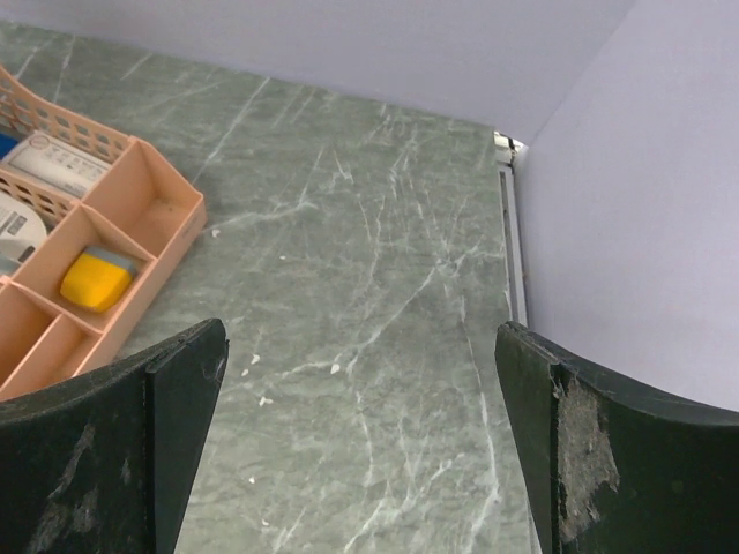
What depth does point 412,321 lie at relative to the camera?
0.493 m

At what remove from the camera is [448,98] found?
0.625 meters

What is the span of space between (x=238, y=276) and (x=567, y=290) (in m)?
0.361

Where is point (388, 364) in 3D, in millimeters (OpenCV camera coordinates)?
(10, 92, 464)

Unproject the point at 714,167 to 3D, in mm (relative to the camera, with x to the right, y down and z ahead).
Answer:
(260, -82, 347)

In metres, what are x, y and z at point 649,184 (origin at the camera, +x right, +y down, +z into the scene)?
(0.248, -0.082, 0.412)

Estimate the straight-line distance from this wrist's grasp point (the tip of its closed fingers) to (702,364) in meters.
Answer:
0.303

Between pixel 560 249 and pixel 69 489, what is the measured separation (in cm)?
54.4

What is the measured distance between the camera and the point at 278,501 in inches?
15.19

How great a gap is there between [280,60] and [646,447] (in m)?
0.624

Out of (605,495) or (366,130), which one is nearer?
(605,495)

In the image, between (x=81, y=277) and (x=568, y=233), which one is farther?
(x=568, y=233)

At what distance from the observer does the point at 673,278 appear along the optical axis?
0.367 metres

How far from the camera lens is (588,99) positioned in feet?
1.754

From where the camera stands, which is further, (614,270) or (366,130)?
(366,130)

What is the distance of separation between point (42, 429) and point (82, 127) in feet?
1.555

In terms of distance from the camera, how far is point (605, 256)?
0.456 metres

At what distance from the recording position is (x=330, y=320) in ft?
1.548

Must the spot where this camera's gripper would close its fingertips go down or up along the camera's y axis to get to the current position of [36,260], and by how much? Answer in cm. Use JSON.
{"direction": "up", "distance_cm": 2.7}

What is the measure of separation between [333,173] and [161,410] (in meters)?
0.485

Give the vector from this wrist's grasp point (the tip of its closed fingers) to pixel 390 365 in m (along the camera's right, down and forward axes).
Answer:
(0.016, 0.077, 0.315)

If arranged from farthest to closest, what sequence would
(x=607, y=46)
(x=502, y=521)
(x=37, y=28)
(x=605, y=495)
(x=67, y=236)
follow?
(x=37, y=28)
(x=607, y=46)
(x=502, y=521)
(x=67, y=236)
(x=605, y=495)

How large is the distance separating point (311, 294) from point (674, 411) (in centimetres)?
42.3

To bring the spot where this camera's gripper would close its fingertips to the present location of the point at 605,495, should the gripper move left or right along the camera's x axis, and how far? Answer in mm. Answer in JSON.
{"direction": "right", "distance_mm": 45}

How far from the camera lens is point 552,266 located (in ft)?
1.810

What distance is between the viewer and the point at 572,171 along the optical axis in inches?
21.45

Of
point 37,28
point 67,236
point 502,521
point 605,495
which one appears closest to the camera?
point 605,495
